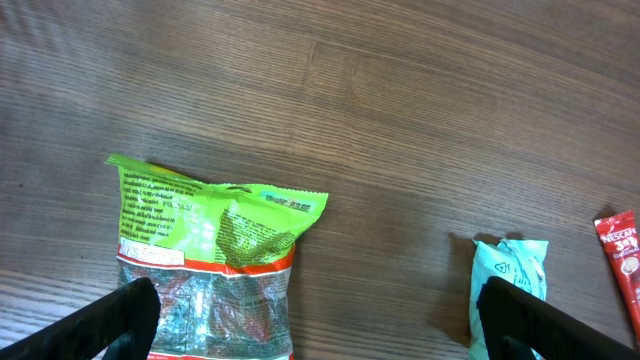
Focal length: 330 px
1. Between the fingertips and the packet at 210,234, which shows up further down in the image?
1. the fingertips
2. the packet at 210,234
1.
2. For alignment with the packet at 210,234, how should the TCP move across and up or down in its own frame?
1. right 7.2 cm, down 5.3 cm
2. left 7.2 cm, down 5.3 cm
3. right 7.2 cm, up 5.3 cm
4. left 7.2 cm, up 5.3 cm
2.
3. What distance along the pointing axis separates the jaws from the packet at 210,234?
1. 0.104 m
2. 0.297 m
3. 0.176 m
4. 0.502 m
1.
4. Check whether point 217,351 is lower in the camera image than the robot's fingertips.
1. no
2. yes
2.
